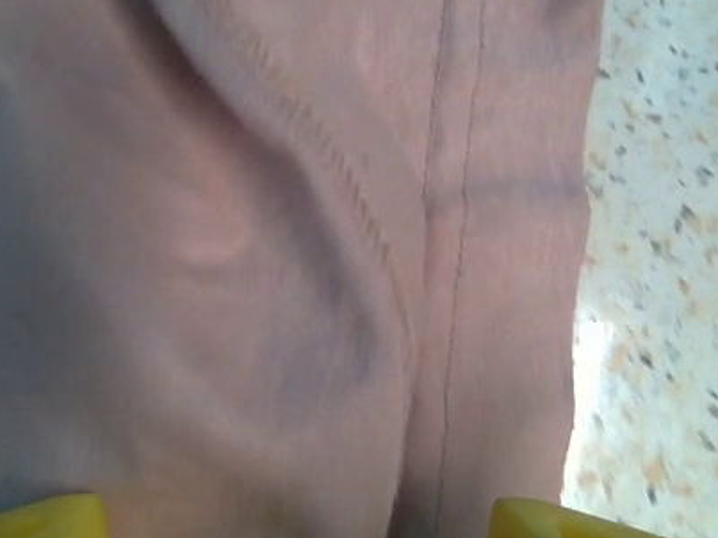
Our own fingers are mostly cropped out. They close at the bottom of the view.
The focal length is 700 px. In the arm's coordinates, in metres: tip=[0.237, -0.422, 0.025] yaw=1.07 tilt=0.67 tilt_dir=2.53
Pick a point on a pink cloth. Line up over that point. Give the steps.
Pink cloth: at (150, 186)
Where the gripper would land: (293, 528)
Offset right in the picture: about -0.022 m
Offset up in the picture: about 0.051 m
Picture right, in the arm's axes = (cos(yaw), sin(yaw)) = (cos(1.07), sin(1.07)) = (0.480, 0.877)
Picture up, in the arm's axes = (-sin(yaw), cos(yaw)) = (-0.877, 0.480)
Move = offset right * picture right + offset up * picture up = -0.022 * (0.480, 0.877) + 0.051 * (-0.877, 0.480) = (-0.055, 0.005) m
New position = tip + move = (0.237, -0.422) + (-0.055, 0.005) = (0.182, -0.417) m
Length of the move = sqrt((-0.055)^2 + 0.005^2) = 0.055 m
Lined up already (within 0.02 m)? 0.055 >= 0.02, so no
